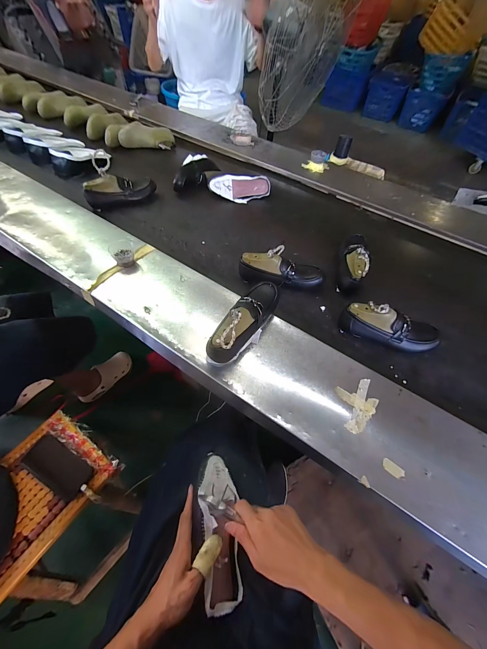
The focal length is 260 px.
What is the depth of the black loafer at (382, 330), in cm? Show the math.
Opposite edges: (342, 311), (439, 342)
Actual span ≈ 25.5 cm
Span in the image = sqrt((439 - 342)^2 + (342 - 311)^2) = 102 px
Distance from the camera = focal length * actual span / span in the image = 260 * 25.5 / 102 = 65.0 cm
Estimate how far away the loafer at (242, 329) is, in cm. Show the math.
Opposite edges: (273, 283), (214, 364)
Actual span ≈ 22.4 cm
Span in the image = sqrt((273 - 214)^2 + (364 - 283)^2) = 100 px
Distance from the camera = focal length * actual span / span in the image = 260 * 22.4 / 100 = 58.2 cm
